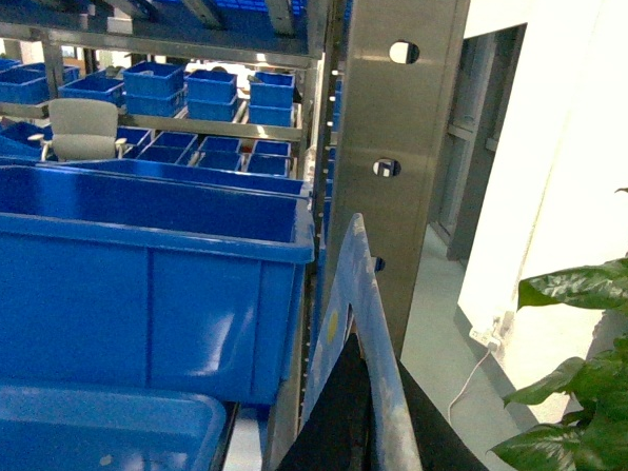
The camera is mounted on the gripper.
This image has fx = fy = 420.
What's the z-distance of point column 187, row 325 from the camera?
approx. 394 millimeters
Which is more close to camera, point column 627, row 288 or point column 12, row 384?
point column 12, row 384
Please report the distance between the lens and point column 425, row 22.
approx. 177 millimeters
